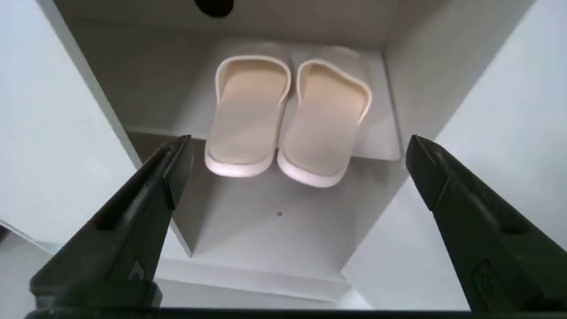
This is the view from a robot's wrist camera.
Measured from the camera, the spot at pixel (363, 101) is 34.8 centimeters away.
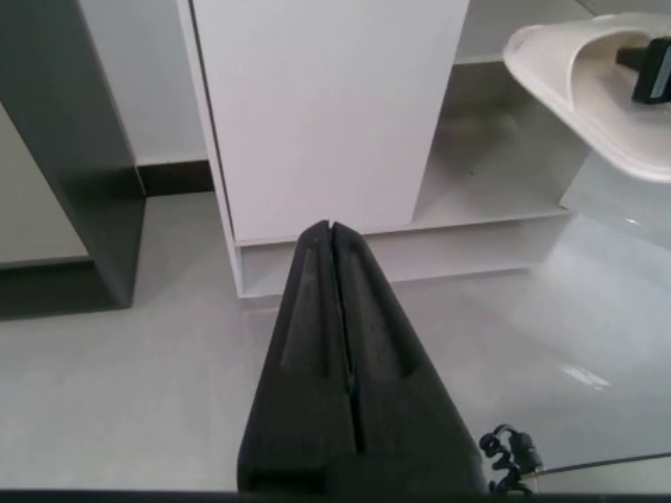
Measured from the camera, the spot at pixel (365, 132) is 49.9 centimeters away.
